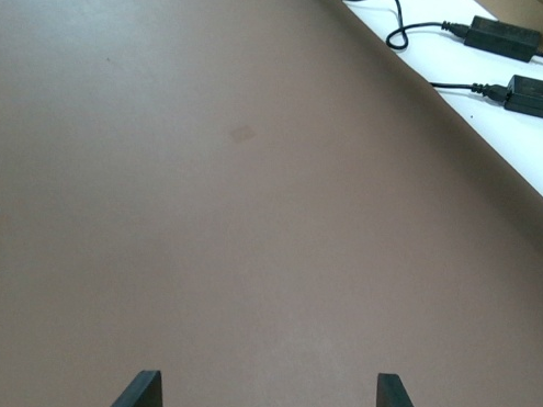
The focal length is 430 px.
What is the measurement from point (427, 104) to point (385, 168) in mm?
136

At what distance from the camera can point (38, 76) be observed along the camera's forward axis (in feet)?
2.045

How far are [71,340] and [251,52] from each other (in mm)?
462

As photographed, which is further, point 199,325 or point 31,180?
point 31,180

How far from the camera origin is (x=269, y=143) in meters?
0.545

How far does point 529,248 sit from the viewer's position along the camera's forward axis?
0.449 m

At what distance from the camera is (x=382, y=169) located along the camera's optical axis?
0.517 m

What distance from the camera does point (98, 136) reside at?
0.554 meters

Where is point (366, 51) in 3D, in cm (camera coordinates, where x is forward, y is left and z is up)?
(65.2, -14.6, 23.2)

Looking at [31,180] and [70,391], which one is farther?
[31,180]

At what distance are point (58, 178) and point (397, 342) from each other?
0.424 m

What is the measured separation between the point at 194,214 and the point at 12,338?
210 millimetres

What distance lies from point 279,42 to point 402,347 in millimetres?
484

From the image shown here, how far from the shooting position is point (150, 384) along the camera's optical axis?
0.142 metres

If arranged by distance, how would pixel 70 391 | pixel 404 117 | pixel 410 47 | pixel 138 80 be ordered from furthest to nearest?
pixel 410 47 → pixel 138 80 → pixel 404 117 → pixel 70 391

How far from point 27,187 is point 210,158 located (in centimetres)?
21.2

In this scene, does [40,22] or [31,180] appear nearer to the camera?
[31,180]

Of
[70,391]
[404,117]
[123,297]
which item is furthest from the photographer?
[404,117]

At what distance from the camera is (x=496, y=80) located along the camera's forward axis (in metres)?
0.623

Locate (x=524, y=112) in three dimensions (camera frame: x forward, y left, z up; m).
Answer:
(0.580, -0.355, 0.128)

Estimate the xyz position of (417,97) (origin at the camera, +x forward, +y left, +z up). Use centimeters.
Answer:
(59.1, -20.5, 14.9)

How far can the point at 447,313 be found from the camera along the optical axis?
40.9 centimetres

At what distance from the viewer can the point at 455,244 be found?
0.455 meters
